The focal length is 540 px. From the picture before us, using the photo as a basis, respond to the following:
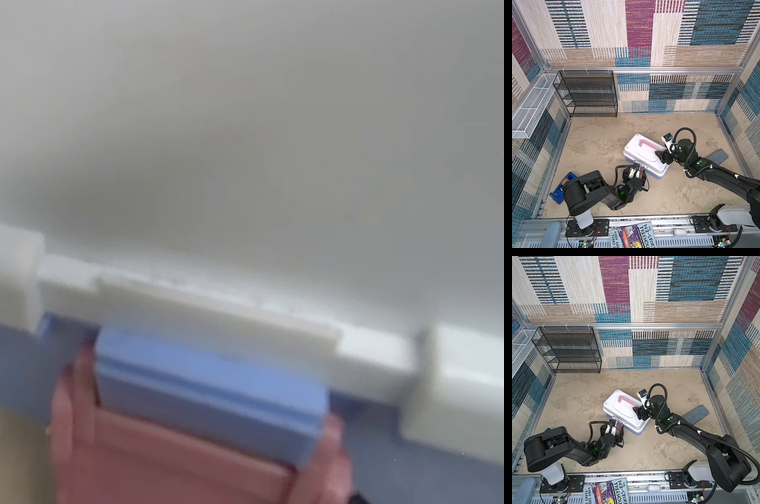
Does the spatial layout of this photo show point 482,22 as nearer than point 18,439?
Yes

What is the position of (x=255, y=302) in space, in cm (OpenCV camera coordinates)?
(-0.1, 0.6, 7.5)

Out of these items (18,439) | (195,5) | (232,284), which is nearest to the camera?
(195,5)

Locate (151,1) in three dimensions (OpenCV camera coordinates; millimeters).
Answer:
(-10, -22, 50)

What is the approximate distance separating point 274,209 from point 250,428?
32mm

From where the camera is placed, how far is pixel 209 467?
90 mm

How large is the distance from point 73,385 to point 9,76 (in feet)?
0.169

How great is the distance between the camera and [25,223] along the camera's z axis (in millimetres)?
70

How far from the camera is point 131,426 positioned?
8.8 centimetres

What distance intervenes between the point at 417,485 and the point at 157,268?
0.220 ft

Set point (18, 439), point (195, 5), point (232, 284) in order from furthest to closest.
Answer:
1. point (18, 439)
2. point (232, 284)
3. point (195, 5)

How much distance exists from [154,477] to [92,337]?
0.025 meters

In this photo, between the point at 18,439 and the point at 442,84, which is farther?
the point at 18,439

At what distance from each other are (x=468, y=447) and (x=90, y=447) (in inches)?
2.22

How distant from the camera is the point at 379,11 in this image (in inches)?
1.98

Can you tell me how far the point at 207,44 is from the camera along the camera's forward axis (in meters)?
0.052

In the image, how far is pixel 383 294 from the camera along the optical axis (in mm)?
72

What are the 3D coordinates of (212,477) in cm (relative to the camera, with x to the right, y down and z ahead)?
(-0.7, 3.4, 9.2)

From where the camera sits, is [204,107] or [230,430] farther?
[230,430]

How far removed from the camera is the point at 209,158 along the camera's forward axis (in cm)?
6.1

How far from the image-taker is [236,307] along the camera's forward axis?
7.3 cm

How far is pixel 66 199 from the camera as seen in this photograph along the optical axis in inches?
2.61

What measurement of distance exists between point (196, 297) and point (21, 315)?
0.026 metres
